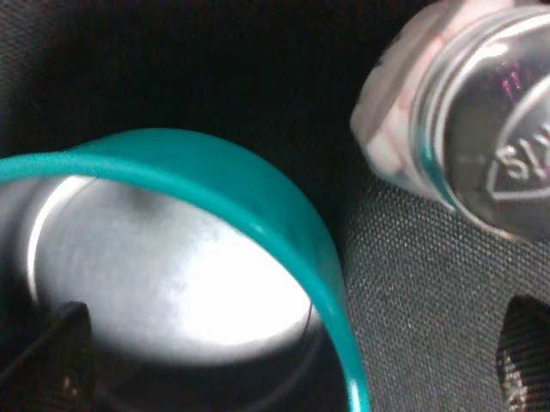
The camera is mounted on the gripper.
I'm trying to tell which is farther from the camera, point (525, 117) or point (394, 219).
point (394, 219)
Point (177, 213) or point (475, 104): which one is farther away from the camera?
point (177, 213)
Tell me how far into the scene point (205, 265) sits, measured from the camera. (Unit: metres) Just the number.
0.168
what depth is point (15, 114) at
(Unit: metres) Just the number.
0.155
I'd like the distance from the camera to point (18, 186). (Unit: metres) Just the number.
0.144
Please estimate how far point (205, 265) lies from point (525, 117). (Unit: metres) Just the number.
0.118
